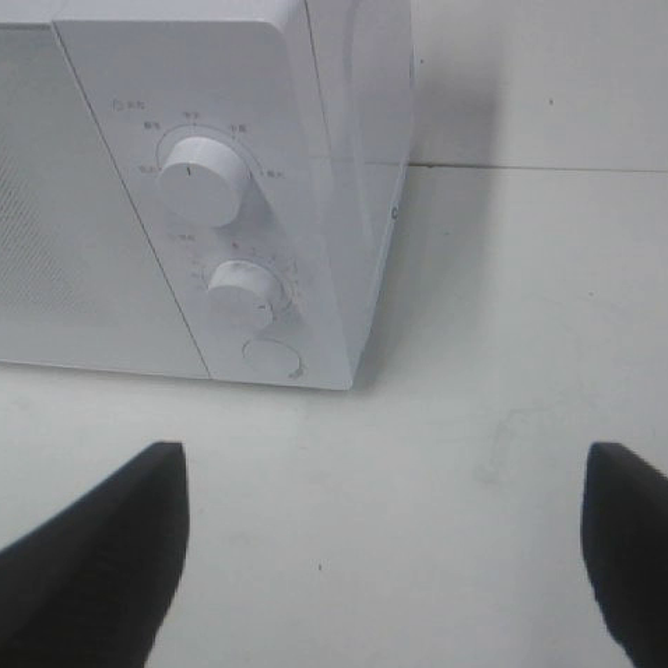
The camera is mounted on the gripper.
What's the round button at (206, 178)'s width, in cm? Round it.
3cm
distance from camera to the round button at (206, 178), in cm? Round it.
30cm
